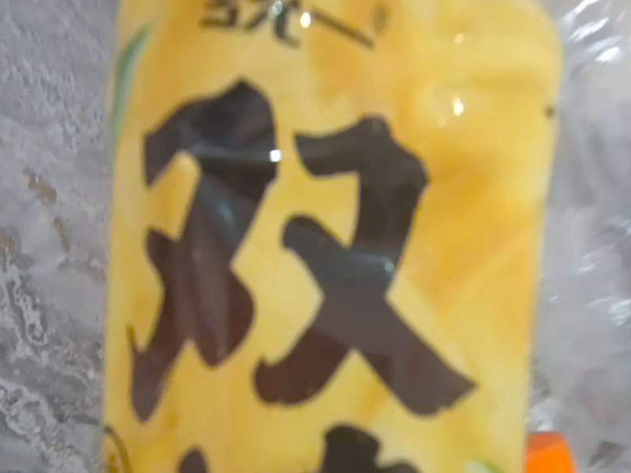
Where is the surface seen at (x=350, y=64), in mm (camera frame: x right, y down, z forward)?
(4, -17, 62)

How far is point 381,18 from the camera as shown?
65mm

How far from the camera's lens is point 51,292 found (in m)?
0.158

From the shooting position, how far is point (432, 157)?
6.3 cm

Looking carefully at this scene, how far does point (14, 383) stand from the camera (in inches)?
5.89

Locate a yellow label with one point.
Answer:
(327, 316)

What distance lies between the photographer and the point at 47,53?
0.573 feet

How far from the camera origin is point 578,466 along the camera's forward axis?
0.667 feet

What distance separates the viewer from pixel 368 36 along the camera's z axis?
6.4cm

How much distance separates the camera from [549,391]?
206mm
